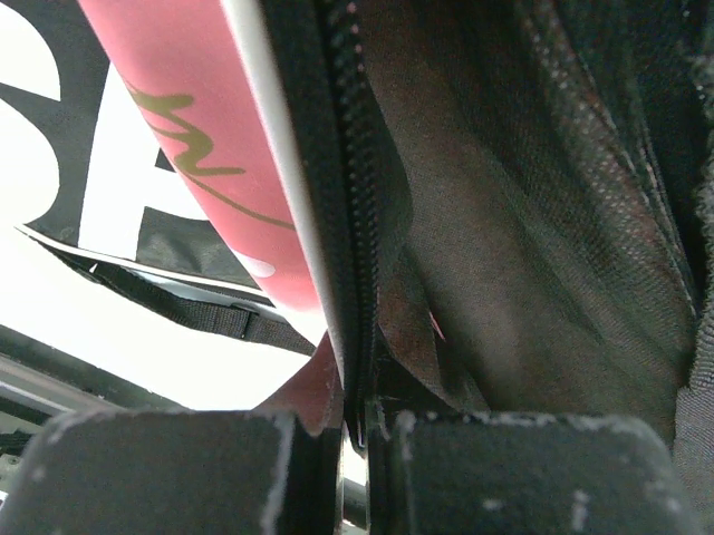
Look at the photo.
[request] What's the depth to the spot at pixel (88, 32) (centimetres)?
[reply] 18.8
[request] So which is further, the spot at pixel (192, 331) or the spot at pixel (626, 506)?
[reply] spot at pixel (192, 331)
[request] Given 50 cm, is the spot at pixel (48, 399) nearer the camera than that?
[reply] Yes
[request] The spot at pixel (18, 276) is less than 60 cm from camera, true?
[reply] Yes
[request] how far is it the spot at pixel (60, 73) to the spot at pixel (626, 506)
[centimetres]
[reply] 24.7
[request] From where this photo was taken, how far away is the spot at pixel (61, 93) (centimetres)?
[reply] 19.7
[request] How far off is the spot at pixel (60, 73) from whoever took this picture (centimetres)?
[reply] 19.3
